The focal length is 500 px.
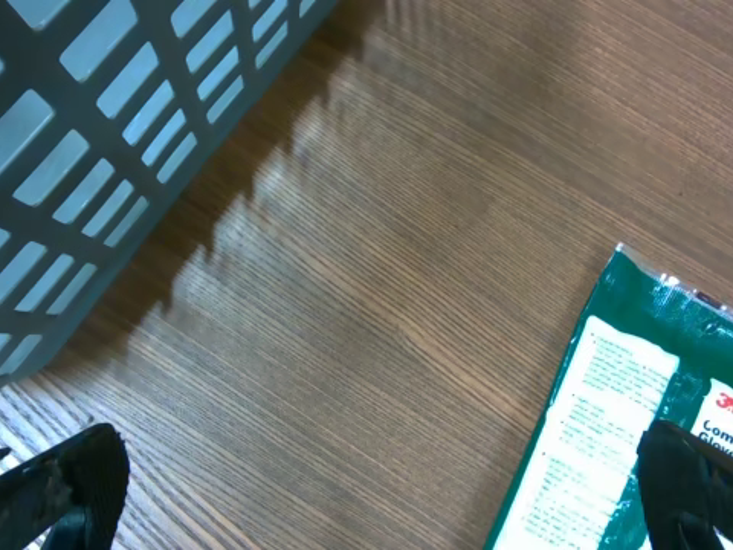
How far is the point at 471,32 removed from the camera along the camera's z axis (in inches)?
12.33

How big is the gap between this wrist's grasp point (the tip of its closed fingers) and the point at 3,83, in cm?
13.4

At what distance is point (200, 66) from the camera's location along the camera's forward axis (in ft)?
0.684

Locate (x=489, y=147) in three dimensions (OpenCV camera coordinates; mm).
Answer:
(74, -77, 296)

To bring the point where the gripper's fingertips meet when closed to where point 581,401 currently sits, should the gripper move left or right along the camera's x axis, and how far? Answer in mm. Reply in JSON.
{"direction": "right", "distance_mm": 108}

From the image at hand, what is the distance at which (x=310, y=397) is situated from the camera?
0.262 m

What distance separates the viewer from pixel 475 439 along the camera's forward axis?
0.259 meters

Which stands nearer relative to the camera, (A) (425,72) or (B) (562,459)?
(B) (562,459)

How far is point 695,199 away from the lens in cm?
29.3

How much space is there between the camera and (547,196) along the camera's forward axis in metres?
0.290

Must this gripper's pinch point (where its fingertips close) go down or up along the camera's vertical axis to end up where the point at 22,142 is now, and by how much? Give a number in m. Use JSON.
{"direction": "up", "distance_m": 0.073}

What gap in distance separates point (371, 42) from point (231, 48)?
117mm

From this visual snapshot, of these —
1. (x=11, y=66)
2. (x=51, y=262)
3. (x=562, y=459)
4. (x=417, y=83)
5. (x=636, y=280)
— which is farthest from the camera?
(x=417, y=83)

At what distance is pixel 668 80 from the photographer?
0.310m

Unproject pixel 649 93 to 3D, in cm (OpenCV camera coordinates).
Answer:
(18.1, -11.6, 30.8)

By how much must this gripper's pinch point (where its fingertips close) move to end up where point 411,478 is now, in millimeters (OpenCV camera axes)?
(20, 71, 159)

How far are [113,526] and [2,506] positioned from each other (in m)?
0.025

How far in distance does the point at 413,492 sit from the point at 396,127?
205mm

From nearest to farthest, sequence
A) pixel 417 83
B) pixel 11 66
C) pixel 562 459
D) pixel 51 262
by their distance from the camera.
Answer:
1. pixel 11 66
2. pixel 51 262
3. pixel 562 459
4. pixel 417 83

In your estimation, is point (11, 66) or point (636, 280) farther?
point (636, 280)

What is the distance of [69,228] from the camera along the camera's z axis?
0.649 feet

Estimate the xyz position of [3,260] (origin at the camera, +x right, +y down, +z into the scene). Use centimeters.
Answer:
(-12.5, -0.5, 17.5)

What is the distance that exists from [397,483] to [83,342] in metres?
0.180

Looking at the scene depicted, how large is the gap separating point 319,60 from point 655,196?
8.71 inches

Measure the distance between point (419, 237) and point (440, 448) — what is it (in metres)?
0.115

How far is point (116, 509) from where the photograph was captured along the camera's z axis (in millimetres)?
88

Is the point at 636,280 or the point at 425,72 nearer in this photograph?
the point at 636,280
